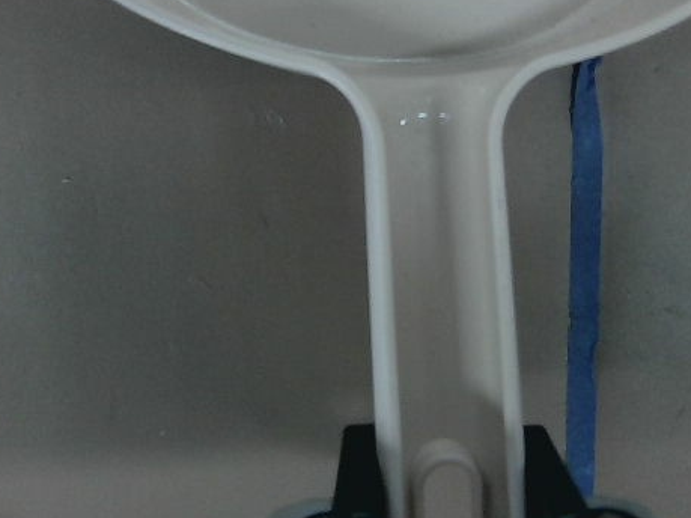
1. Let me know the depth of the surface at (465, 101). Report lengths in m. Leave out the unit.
0.150
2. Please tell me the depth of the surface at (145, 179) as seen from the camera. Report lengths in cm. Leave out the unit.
22.3
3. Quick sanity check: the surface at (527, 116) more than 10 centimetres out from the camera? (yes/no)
yes
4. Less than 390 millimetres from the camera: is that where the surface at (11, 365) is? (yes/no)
yes
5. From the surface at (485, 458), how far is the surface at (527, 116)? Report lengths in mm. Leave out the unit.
118
